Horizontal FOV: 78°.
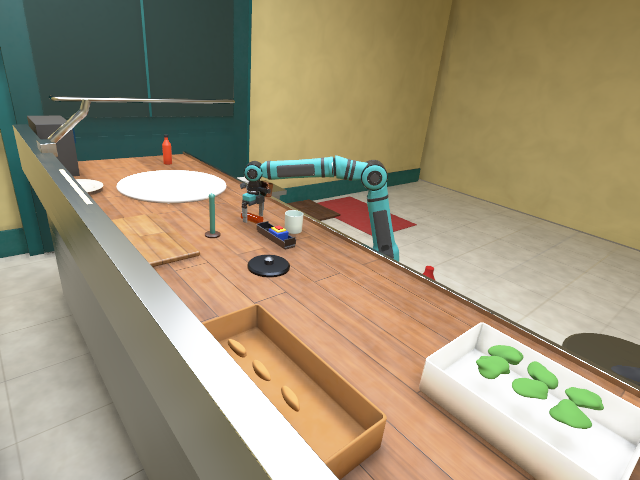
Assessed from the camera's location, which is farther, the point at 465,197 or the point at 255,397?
the point at 465,197

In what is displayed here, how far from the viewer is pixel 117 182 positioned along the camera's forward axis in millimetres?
2292

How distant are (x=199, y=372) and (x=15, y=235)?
339.0cm

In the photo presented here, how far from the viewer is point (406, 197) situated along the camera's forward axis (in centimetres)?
570.0

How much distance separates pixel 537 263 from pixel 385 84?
297.0 centimetres

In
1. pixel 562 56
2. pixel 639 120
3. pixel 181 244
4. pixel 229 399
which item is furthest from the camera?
pixel 562 56

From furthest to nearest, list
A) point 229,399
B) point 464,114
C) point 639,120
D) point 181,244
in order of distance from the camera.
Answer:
point 464,114 → point 639,120 → point 181,244 → point 229,399

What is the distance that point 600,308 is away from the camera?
3312 mm

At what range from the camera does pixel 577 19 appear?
4.64 metres

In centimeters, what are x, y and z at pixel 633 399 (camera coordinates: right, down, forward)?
(83.6, 42.5, 105.5)

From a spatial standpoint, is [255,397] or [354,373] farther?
[354,373]

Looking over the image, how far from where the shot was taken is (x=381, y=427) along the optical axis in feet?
2.65

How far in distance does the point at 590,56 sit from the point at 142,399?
565.7 cm

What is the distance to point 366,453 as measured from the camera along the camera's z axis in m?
0.81

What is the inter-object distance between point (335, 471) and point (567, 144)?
5489 mm

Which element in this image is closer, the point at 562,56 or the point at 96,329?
the point at 96,329

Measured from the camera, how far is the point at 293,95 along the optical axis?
442.6 centimetres

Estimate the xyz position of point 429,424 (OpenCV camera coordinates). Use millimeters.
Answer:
(254, 429, 919)

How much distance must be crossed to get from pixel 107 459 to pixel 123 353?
59.1cm

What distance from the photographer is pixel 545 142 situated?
516.3cm

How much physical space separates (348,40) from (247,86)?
5.027ft

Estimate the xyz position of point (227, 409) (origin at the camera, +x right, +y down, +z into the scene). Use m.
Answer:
(-0.137, 0.252, 0.588)

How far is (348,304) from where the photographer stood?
53.04 inches
